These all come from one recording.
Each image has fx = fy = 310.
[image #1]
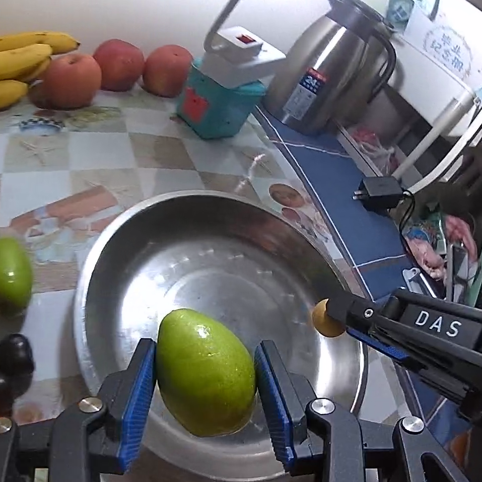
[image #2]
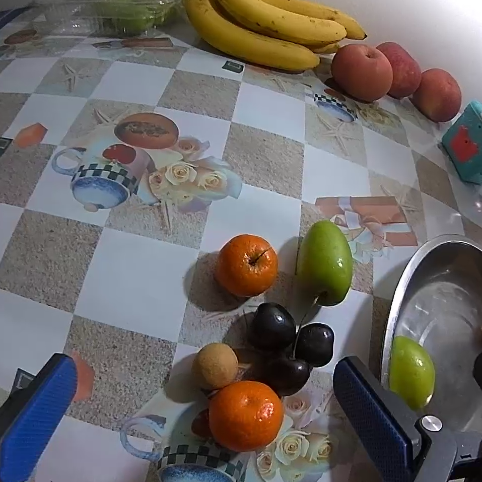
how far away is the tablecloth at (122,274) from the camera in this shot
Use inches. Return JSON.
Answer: {"answer_in": 7.5}
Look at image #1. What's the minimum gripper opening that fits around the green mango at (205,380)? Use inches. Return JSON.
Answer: {"answer_in": 1.4}
